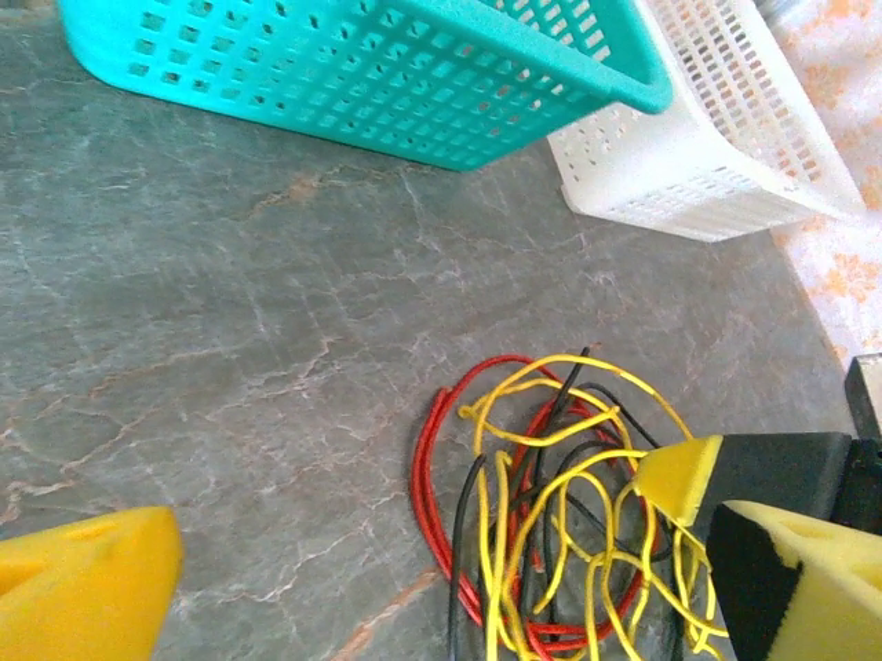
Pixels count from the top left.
How far is the white basket near 739,159 beyond where the jaws currently end, along the gripper axis?
[A] 20.9 centimetres
[B] 13.1 centimetres
=> A
Relative to the gripper's current aim, how far over and up or down is the teal basket near 448,83?
[A] right 0.2 centimetres; down 6.8 centimetres
[B] right 0.2 centimetres; up 6.8 centimetres
=> B
pointing at the white basket near 739,159: required horizontal and vertical move
[A] left 14.6 centimetres; down 3.3 centimetres
[B] right 14.6 centimetres; up 3.3 centimetres
[C] right 14.6 centimetres; down 3.3 centimetres
[D] left 14.6 centimetres; up 3.3 centimetres
=> B
